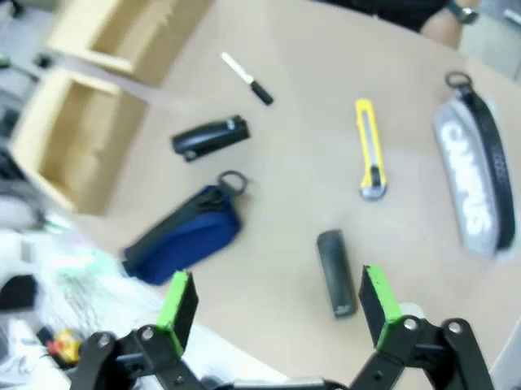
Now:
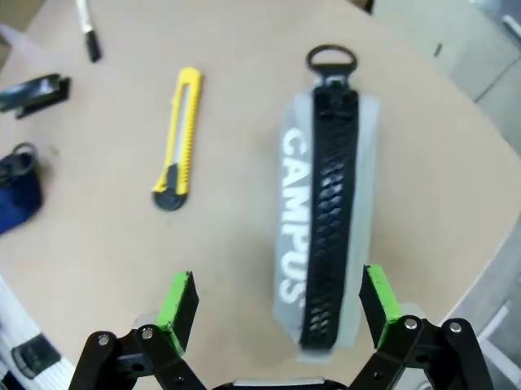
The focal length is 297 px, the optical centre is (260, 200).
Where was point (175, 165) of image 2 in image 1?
[374, 165]
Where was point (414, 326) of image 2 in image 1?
on the gripper
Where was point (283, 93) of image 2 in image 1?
[427, 106]
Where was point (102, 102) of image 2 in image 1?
[291, 134]
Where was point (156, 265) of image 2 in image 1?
[371, 246]
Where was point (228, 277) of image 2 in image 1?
[428, 238]
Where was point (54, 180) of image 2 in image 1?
[253, 204]
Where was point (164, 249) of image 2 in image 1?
[376, 231]
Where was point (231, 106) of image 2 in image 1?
[398, 121]
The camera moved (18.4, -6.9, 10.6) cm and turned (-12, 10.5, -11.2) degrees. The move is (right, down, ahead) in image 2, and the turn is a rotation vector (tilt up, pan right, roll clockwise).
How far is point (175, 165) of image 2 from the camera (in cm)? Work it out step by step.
Match in image 1: (374, 165)
Lens distortion: too large to triangulate
Depth ~ 28.4 cm
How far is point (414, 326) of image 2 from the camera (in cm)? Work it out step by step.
Match in image 1: it moves with the camera, so can't triangulate
Depth ~ 8.6 cm
